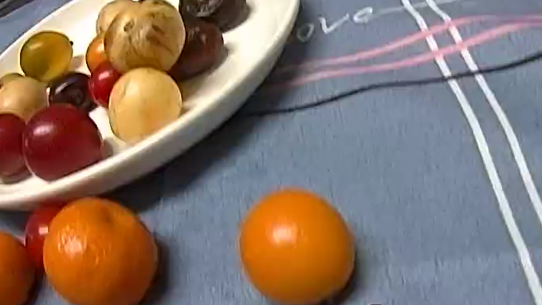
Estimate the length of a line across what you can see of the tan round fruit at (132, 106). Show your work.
Real size ≈ 3.7 cm
Opposite edges: (109, 119), (175, 83)
Size in pixels = √((175 - 109)² + (119 - 83)²) = 75 px
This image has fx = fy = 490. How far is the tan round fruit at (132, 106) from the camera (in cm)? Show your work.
Distance from the camera = focal length × real size / size in pixels = 490 × 3.7 / 75 = 24.2 cm
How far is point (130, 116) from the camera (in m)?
0.23
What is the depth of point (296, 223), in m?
0.15
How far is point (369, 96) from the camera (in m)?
0.22
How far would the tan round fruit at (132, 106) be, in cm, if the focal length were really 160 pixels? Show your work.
Distance from the camera = focal length × real size / size in pixels = 160 × 3.7 / 75 = 7.9 cm
